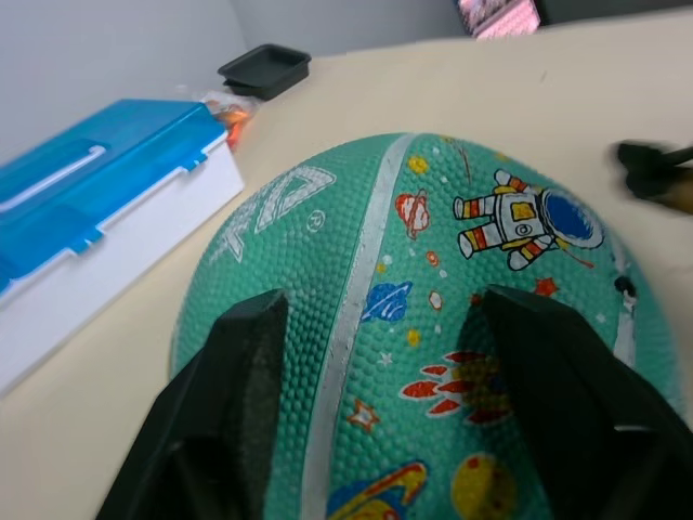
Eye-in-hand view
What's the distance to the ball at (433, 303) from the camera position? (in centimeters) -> 9.5 cm
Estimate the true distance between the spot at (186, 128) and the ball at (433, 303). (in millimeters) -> 374 mm
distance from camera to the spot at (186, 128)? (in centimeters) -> 40.0 cm
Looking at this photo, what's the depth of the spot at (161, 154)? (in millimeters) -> 391 mm
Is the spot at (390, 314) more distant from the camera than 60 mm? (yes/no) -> yes
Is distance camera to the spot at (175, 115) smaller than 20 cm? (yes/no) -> no
